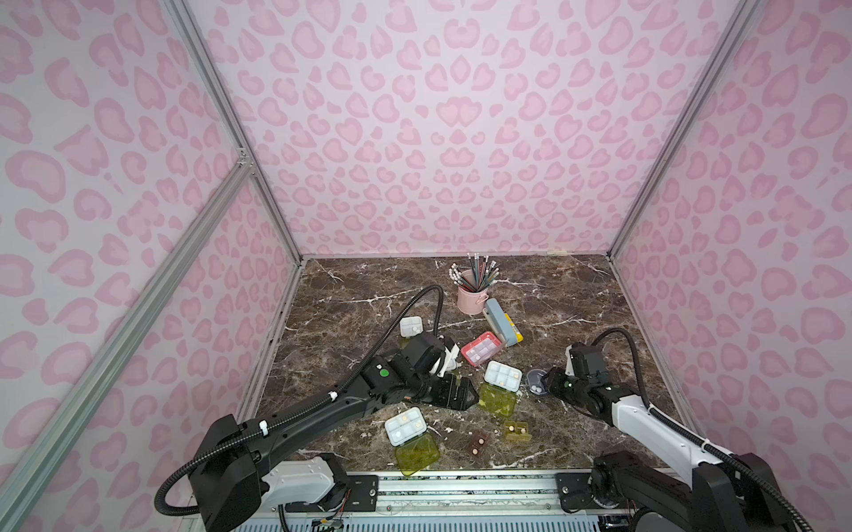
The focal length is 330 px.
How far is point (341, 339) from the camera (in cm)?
101.7
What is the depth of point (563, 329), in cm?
103.2
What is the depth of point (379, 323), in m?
1.053
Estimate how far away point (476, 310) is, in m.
1.054
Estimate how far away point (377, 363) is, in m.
0.576
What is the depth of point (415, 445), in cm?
82.0
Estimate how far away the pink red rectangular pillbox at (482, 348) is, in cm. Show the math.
Edge pixels: (465, 358), (499, 337)
Actual size ~ 12.1 cm
Size in pixels = sqrt((499 - 465)**2 + (358 - 337)**2) = 40 px
Distance from the camera = focal length * actual size / size in pixels = 330 * 12.1 / 40 = 99.8 cm
